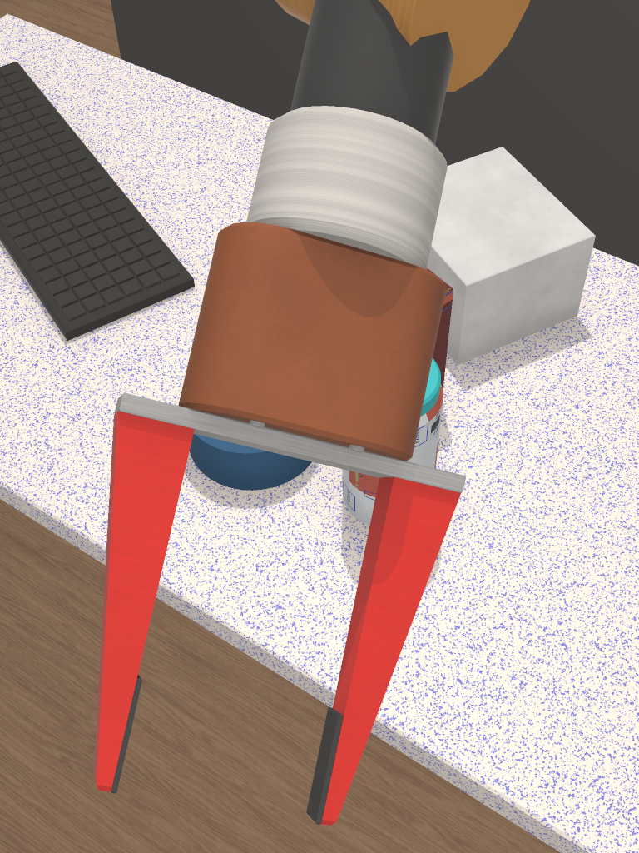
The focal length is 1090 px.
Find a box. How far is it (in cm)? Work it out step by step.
Pixel: (505, 254)
Endpoints: (467, 159), (536, 332)
Span in the image = √((536 − 467)² + (332 − 159)²) = 186 px
Actual span ≈ 16.8 cm
Distance from the camera = focal length × actual span / span in the image = 1090 × 16.8 / 186 = 98.5 cm
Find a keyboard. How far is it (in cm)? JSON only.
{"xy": [73, 219], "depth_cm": 106.9}
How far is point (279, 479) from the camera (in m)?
0.874
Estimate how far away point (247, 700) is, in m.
1.411
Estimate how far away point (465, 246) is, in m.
0.915
